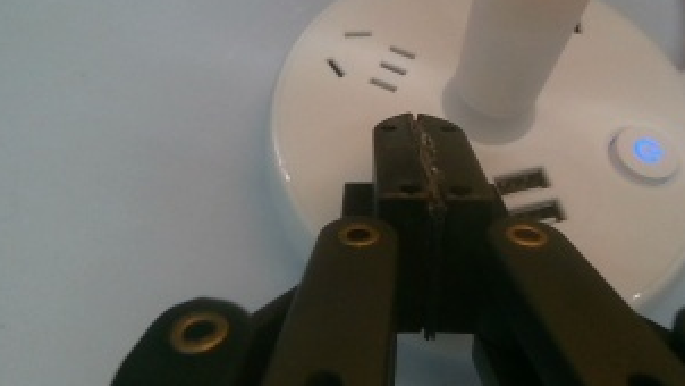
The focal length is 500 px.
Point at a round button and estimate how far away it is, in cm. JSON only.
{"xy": [643, 153], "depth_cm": 12.6}
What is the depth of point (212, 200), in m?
0.150
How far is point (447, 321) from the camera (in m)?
0.077
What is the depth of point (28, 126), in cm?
16.3
